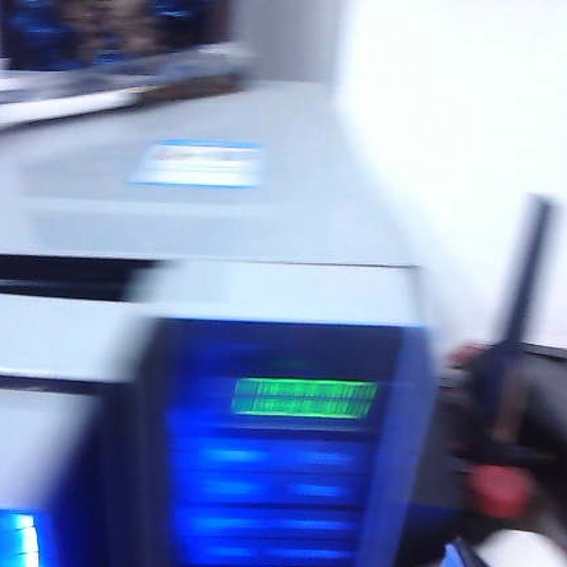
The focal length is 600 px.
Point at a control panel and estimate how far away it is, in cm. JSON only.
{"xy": [304, 398], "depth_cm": 18.1}
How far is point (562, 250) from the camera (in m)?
0.57
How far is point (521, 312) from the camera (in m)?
0.40
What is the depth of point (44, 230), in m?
0.21
